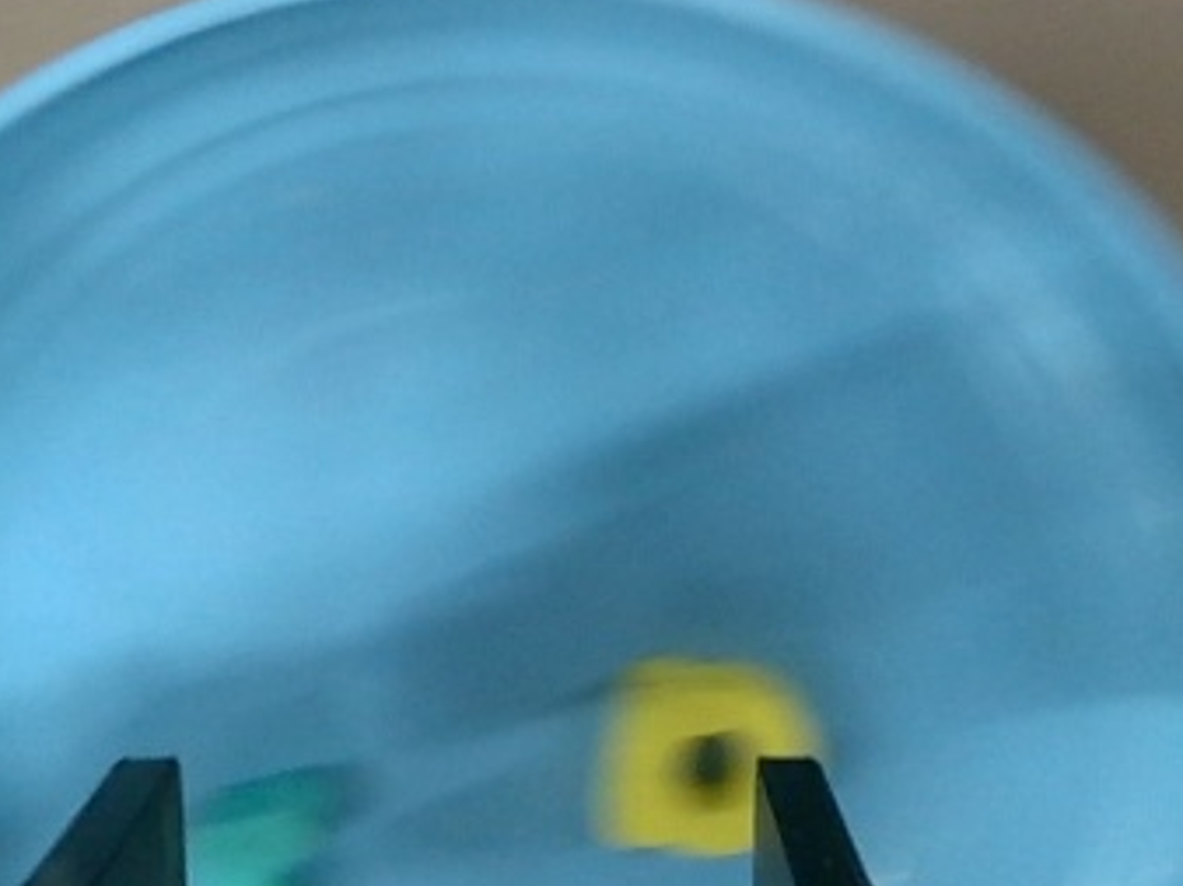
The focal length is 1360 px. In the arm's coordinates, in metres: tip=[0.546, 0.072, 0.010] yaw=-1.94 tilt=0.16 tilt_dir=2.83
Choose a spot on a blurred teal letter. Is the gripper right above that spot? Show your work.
Blurred teal letter: at (264, 849)
Going straight down, the gripper lands at: (472, 766)
Offset right in the image ≈ -0.026 m
Offset up in the image ≈ -0.009 m
Image right, in the arm's axes = (cos(yaw), sin(yaw)) = (cos(-1.94), sin(-1.94)) = (-0.361, -0.933)
Image up, in the arm's axes = (-sin(yaw), cos(yaw)) = (0.933, -0.361)
Move = offset right · image right + offset up · image up = -0.026 · (-0.361, -0.933) + (-0.009) · (0.933, -0.361) = (0.001, 0.028) m
Target = tip + move = (0.546, 0.072) + (0.001, 0.028) = (0.547, 0.100) m
Length of the move = √(0.001² + 0.028²) = 0.028 m
Lined up (within 0.02 m)? 0.028 ≥ 0.02, so no
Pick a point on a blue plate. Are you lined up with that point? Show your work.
Blue plate: at (474, 253)
Going straight down, the gripper lands at: (472, 766)
Offset right in the image ≈ 0.002 m
Offset up in the image ≈ 0.067 m
Image right, in the arm's axes = (cos(yaw), sin(yaw)) = (cos(-1.94), sin(-1.94)) = (-0.361, -0.933)
Image up, in the arm's axes = (-sin(yaw), cos(yaw)) = (0.933, -0.361)
Move = offset right · image right + offset up · image up = 0.002 · (-0.361, -0.933) + 0.067 · (0.933, -0.361) = (0.062, -0.026) m
Target = tip + move = (0.546, 0.072) + (0.062, -0.026) = (0.608, 0.046) m
Length of the move = √(0.062² + (-0.026)²) = 0.067 m
Lined up (within 0.02 m)? 0.067 ≥ 0.02, so no
